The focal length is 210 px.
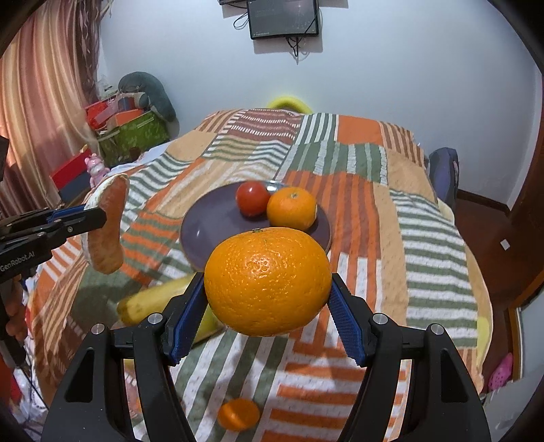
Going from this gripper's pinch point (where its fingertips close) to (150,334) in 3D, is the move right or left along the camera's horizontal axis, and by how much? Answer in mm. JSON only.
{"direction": "left", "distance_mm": 42}

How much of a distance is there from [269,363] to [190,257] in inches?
5.52

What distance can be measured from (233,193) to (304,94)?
112.2 cm

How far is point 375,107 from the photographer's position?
39.62 inches

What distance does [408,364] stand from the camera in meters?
0.13

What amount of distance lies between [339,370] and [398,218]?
0.23 metres

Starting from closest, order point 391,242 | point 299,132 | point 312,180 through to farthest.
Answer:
point 391,242 < point 312,180 < point 299,132

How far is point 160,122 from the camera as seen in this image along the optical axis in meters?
1.40

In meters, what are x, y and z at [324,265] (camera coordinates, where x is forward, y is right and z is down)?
(0.097, 0.028, 0.019)

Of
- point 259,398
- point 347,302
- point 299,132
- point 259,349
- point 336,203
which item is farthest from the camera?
point 299,132

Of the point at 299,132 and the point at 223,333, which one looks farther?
the point at 299,132

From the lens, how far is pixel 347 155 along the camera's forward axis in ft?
1.28

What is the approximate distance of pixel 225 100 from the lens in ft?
4.12

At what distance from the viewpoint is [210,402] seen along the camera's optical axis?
130 millimetres

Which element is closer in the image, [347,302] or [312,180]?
[347,302]

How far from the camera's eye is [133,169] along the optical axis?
18.11 inches

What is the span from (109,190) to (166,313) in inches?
5.49

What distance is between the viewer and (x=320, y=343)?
17.3cm

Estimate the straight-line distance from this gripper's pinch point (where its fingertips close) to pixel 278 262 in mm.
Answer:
46

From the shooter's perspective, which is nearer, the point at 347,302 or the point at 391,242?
the point at 347,302

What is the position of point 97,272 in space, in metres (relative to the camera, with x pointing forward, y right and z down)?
(0.225, -0.242, 0.068)

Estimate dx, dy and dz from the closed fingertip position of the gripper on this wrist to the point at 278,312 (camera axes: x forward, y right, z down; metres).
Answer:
(-0.046, 0.004, 0.000)

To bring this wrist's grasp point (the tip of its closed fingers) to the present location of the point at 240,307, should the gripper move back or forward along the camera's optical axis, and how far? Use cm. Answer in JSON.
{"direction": "back", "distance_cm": 4.4}

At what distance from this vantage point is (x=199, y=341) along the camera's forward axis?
0.17 meters

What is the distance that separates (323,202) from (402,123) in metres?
1.20

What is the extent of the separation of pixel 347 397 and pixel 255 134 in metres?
0.55

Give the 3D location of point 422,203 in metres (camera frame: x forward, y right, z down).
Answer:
(0.307, 0.286, -0.039)
